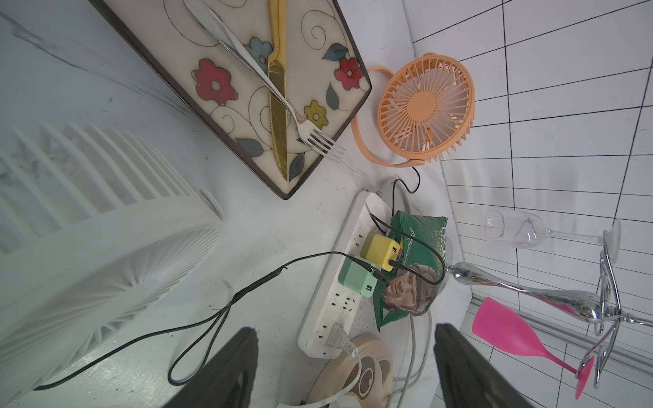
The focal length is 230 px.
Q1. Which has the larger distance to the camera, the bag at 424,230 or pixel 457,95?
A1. The bag at 424,230

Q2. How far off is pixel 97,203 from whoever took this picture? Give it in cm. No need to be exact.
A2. Approx. 9 centimetres

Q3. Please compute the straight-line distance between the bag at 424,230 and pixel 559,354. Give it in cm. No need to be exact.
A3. Approx. 69 centimetres

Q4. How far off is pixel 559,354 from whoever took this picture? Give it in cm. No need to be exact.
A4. Approx. 66 centimetres

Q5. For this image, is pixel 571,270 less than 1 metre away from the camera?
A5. Yes

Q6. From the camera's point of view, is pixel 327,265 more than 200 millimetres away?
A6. Yes

